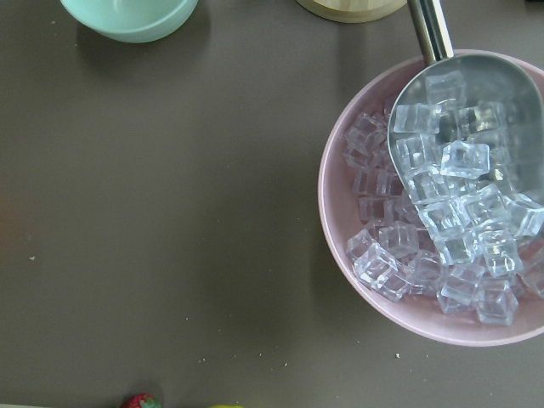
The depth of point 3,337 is 0.368 m.
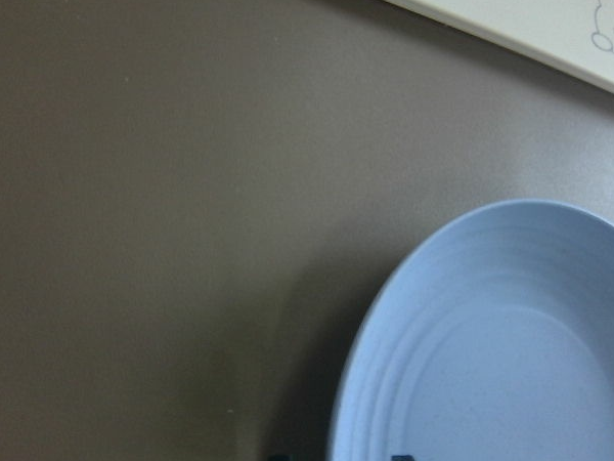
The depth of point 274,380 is 0.179 m.
